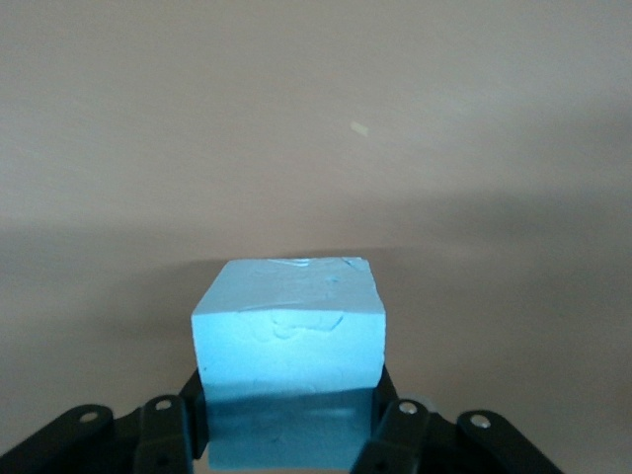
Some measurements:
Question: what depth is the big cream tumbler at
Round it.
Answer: no big cream tumbler in view

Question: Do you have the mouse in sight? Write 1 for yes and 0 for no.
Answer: 0

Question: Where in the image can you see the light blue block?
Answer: (287,337)

